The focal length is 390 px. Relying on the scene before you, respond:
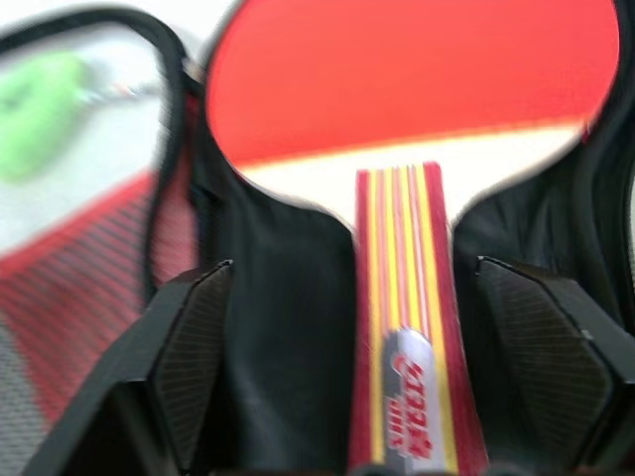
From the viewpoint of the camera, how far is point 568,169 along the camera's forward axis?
120 mm

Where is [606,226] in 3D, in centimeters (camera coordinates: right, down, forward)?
(8.6, -0.4, 11.3)

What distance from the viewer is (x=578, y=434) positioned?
0.217 ft

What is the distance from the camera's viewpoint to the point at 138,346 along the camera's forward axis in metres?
0.063

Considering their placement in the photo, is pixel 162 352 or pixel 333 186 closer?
pixel 162 352

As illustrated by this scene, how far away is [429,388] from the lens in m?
0.092

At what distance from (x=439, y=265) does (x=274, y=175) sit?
0.067 meters

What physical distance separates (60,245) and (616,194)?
0.205 m

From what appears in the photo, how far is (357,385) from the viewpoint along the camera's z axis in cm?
10.0

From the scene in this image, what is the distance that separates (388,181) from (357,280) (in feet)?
0.117

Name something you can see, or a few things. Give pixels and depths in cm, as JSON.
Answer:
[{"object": "table tennis paddle", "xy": [417, 149], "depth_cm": 13.0}]

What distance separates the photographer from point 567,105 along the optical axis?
126 millimetres

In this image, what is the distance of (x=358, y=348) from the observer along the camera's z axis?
0.339 feet

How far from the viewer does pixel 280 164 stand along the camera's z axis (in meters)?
0.144

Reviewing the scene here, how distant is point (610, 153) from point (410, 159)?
62 mm

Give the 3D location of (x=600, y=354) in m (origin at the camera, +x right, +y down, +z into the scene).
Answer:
(0.046, 0.018, 0.061)

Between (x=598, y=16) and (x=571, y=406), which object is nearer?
(x=571, y=406)
